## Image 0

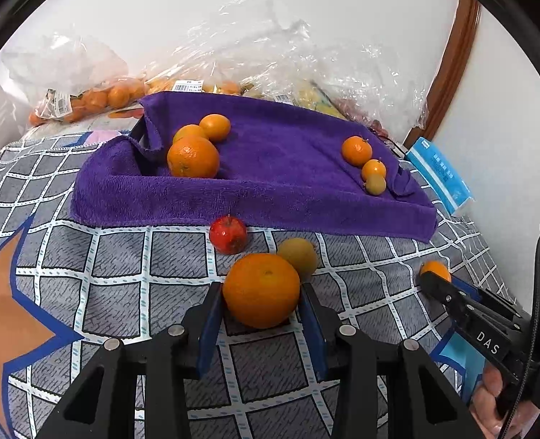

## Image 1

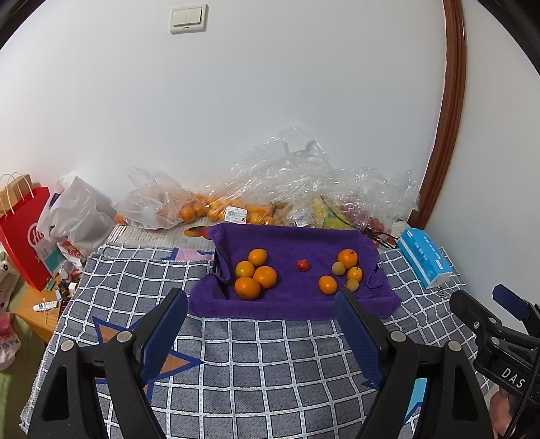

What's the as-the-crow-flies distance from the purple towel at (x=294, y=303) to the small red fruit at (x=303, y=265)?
Roughly 10.8 centimetres.
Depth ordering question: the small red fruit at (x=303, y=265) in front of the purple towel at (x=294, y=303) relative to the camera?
No.
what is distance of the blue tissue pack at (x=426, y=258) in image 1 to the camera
Roughly 40.8 centimetres.
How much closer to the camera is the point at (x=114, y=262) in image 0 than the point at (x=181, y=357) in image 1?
13.3 centimetres.
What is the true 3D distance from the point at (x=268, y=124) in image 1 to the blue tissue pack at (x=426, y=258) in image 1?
Roughly 49.6 centimetres.
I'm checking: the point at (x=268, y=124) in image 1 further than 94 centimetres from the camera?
No.
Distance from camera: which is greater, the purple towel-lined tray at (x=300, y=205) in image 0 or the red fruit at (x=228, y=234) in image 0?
The purple towel-lined tray.
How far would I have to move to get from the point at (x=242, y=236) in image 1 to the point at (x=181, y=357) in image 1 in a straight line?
Roughly 27.9 centimetres.
